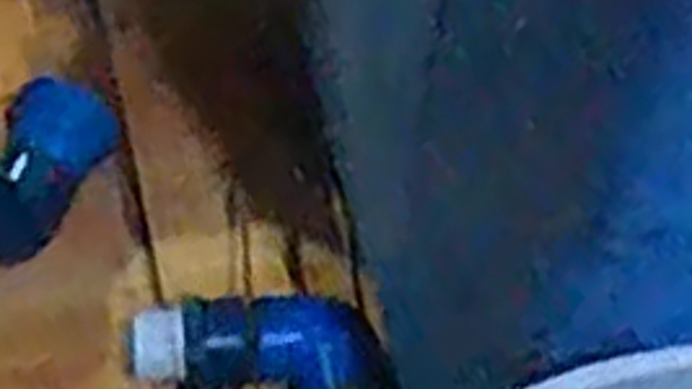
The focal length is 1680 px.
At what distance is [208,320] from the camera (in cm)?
74.7

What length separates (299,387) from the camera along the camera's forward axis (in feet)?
2.482

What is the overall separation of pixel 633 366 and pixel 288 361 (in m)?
0.325

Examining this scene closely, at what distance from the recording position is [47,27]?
0.846m

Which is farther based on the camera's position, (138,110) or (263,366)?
(138,110)

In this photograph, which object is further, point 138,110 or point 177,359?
point 138,110

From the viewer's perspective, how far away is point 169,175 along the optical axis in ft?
2.651

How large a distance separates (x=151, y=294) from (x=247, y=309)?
0.061 m

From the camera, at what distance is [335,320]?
75.8 centimetres

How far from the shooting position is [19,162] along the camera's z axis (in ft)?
2.571

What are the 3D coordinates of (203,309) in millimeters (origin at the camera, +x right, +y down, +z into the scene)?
(-64, 52, 749)

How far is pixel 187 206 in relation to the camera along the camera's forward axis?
0.802 m

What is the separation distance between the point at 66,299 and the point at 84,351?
0.027 metres

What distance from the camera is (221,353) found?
75.1 cm

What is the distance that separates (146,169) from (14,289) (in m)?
0.086

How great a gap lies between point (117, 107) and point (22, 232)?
0.082 m

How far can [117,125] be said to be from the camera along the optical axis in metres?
0.810

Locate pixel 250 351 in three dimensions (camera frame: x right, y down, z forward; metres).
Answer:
(-0.043, 0.070, 0.752)

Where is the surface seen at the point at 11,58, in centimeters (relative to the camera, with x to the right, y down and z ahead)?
(-16.9, -6.9, 84.3)

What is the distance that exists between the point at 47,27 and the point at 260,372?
220 mm
